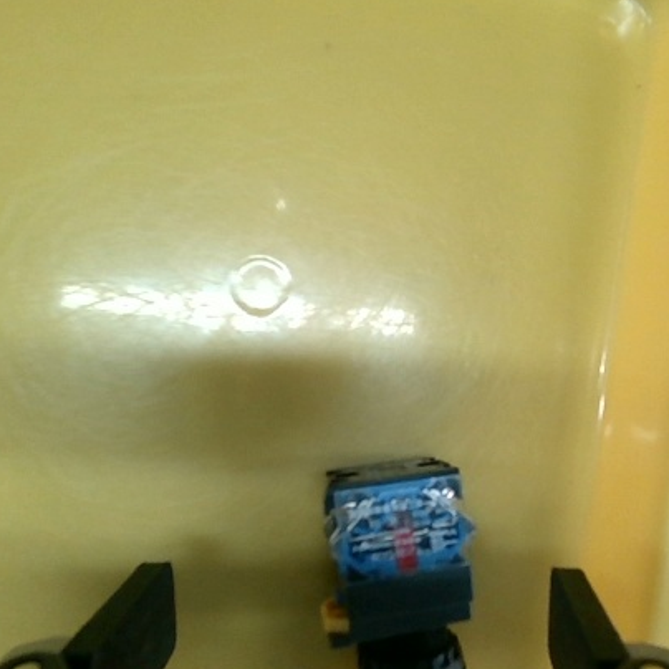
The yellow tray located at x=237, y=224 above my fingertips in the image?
yep
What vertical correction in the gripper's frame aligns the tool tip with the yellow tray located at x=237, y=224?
up 9.3 cm
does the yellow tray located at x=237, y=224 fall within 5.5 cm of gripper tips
nope
